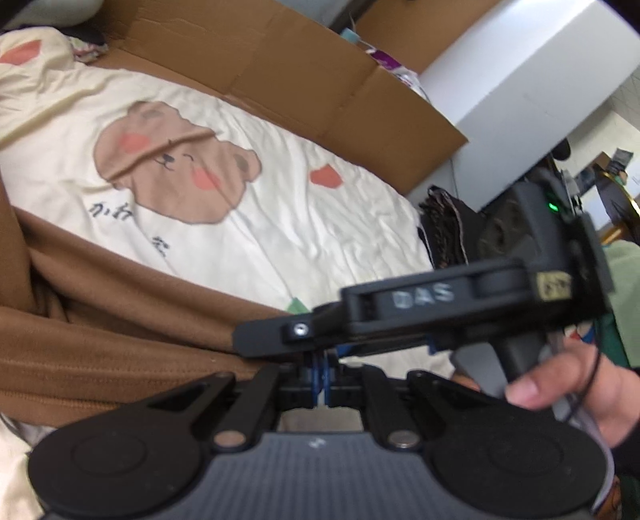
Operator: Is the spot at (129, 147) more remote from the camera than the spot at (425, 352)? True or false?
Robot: False
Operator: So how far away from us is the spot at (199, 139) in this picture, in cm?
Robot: 33.4
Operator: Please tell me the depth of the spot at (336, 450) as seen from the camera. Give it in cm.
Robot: 5.5
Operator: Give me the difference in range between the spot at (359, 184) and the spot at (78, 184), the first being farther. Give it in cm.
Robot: 31.8
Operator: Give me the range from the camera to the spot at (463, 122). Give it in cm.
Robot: 49.6
